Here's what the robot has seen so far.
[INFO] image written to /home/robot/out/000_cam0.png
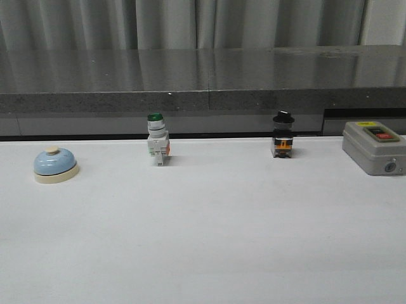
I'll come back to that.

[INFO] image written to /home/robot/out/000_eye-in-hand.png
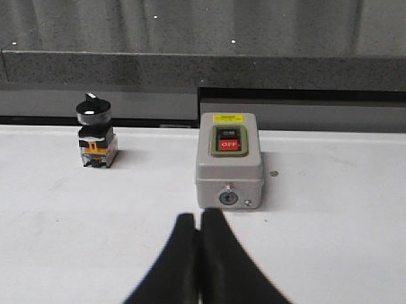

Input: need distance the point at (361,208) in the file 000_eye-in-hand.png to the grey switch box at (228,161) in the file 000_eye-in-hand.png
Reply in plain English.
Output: approx 0.131 meters
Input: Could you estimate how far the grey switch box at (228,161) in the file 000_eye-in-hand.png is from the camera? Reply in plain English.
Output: About 0.385 meters.
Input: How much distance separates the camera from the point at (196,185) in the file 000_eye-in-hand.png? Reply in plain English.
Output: 0.394 meters, roughly.
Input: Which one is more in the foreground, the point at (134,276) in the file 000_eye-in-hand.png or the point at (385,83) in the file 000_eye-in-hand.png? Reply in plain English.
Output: The point at (134,276) in the file 000_eye-in-hand.png is closer to the camera.
